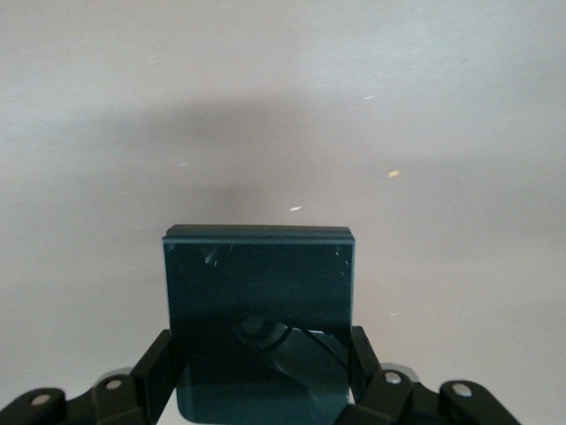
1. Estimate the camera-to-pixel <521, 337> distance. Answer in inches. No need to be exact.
Roughly 13 in.
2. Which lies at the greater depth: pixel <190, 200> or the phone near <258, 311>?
Pixel <190, 200>.
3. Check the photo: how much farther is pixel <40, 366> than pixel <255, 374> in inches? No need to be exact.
Roughly 9 in.
